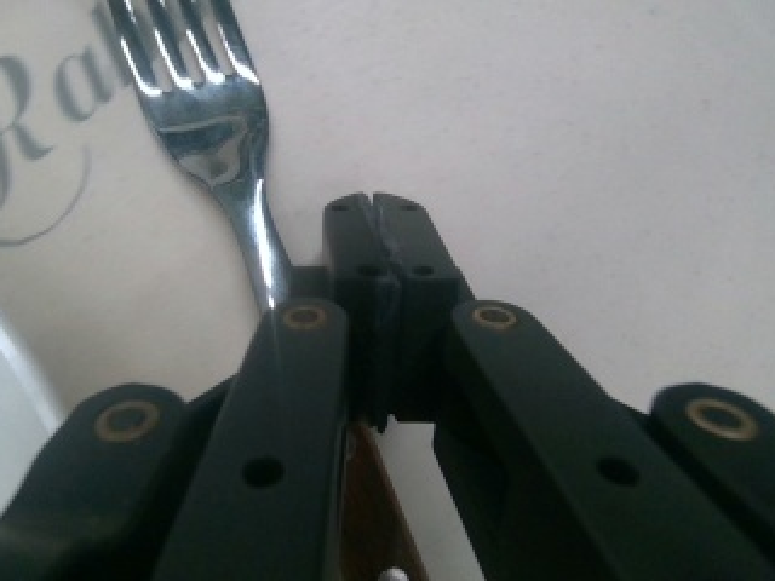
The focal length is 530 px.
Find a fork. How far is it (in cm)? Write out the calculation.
Pixel: (199, 90)
Endpoints: (176, 160), (267, 126)
Apparent span = √((267 − 176)² + (160 − 126)²) = 97 px
Actual span ≈ 2.0 cm
Distance = focal length × actual span ÷ apparent span = 530 × 2.0 ÷ 97 = 10.9 cm
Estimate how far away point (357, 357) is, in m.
0.087
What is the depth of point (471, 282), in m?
0.112
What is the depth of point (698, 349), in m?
0.121
